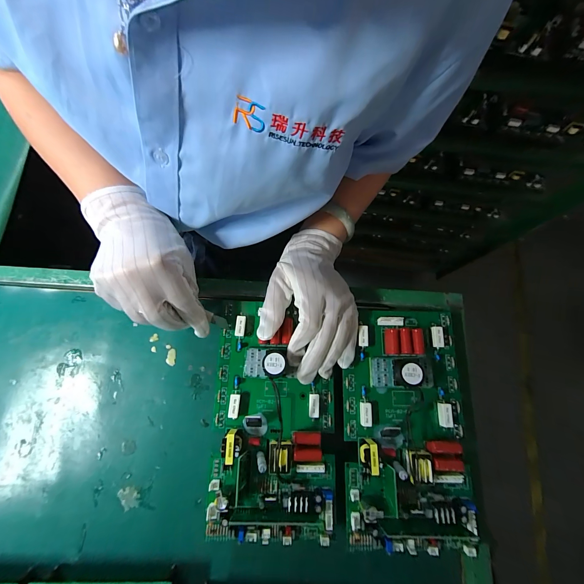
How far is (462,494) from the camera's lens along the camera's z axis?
0.278m

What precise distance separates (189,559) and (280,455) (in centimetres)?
14.6

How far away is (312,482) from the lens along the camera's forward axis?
0.280 m

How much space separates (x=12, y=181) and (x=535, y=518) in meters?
2.018

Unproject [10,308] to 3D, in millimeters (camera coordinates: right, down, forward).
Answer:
(-340, 20, 339)

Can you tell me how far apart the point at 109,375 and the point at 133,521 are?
0.494 ft

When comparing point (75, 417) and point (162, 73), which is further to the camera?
point (75, 417)

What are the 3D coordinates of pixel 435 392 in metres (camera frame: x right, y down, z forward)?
(0.153, 0.107, 0.298)

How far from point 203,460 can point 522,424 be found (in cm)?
141.0

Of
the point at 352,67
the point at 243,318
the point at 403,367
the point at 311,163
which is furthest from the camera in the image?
the point at 243,318

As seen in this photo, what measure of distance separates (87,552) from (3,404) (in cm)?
18.0

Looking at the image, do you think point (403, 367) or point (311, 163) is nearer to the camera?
point (311, 163)

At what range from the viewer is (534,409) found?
45.66 inches

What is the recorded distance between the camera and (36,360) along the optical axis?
0.324 metres

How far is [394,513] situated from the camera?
0.259 m

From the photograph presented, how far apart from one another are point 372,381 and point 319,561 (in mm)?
190

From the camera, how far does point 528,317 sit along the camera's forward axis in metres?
1.254

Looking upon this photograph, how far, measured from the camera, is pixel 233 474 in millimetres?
280

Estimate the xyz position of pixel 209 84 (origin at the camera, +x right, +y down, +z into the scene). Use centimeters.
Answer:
(-5.5, -13.8, 18.4)

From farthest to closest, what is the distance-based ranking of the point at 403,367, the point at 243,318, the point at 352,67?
the point at 243,318 > the point at 403,367 > the point at 352,67

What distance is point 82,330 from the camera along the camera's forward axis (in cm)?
33.6

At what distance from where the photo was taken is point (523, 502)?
1.132m
